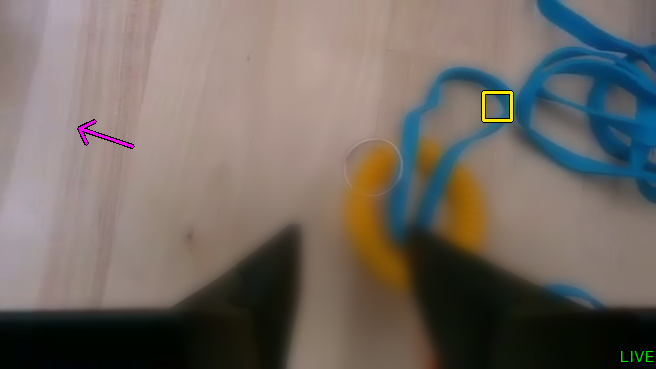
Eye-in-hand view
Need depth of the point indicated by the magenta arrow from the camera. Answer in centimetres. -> 13.5
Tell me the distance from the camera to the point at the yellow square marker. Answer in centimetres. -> 13.1
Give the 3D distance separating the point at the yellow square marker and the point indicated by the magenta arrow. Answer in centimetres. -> 16.9
